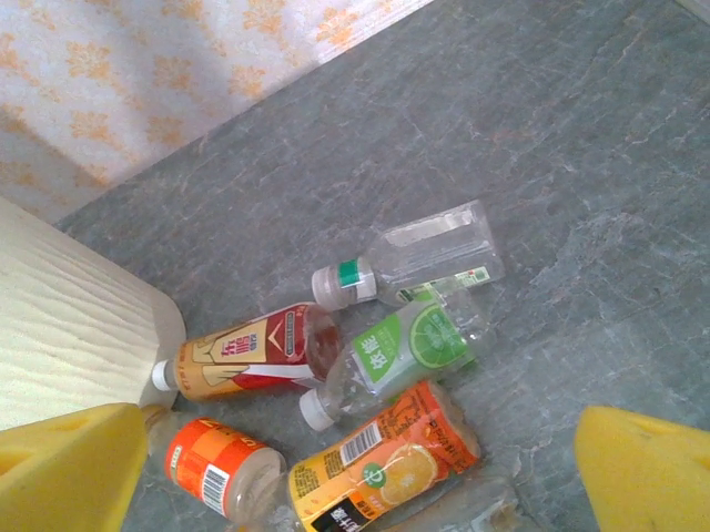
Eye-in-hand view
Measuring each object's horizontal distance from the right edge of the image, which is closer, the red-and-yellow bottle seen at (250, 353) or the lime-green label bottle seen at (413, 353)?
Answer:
the lime-green label bottle
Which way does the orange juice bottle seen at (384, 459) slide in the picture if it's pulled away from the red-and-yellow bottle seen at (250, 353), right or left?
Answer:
right
